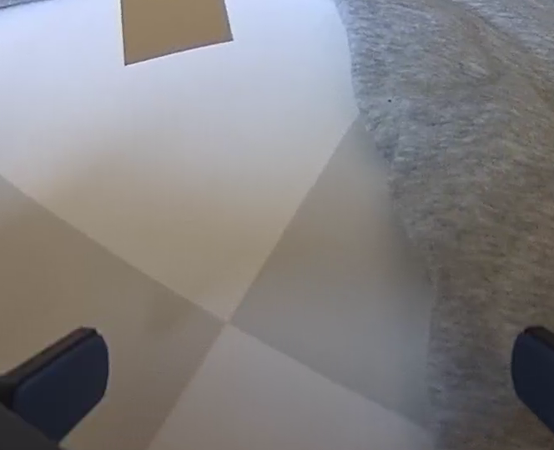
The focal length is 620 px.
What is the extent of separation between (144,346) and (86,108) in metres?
0.090

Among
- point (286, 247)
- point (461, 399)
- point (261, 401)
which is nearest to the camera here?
point (461, 399)

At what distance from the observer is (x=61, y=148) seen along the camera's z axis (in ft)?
0.684

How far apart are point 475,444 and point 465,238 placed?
0.058 metres

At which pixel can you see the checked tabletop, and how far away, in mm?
(45, 199), 200 mm

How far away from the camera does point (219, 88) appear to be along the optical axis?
0.739ft

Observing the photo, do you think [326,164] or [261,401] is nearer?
[261,401]

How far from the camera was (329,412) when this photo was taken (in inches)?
7.01

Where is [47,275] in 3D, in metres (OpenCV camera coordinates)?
(-0.074, 0.017, 0.189)

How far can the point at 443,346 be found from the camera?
0.532 ft

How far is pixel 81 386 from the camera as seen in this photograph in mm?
125

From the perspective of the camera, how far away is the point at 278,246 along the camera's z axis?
200 mm

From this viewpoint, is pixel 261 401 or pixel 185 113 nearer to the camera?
pixel 261 401

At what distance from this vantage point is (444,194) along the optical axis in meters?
0.178

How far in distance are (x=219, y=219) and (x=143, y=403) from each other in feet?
0.212

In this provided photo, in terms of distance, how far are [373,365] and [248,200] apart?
67 mm

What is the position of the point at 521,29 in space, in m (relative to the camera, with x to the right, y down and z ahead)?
(0.105, -0.083, 0.243)

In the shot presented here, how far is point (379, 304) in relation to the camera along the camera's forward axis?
193mm
